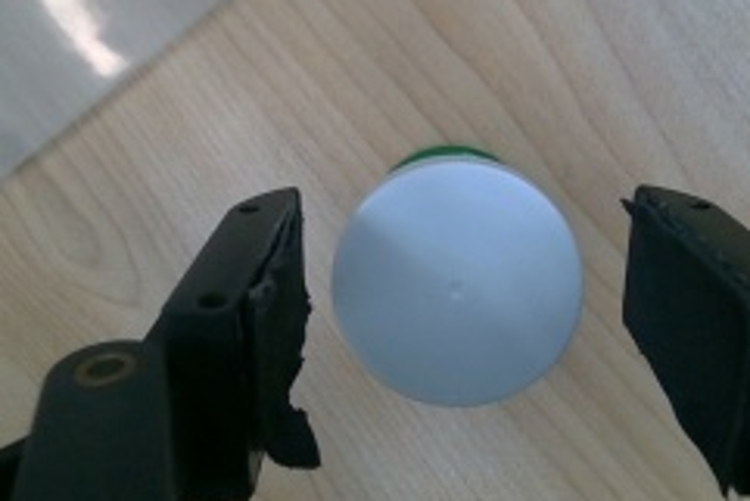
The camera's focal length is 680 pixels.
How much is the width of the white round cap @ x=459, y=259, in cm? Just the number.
3.9
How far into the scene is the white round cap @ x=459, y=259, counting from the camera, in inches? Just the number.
4.2
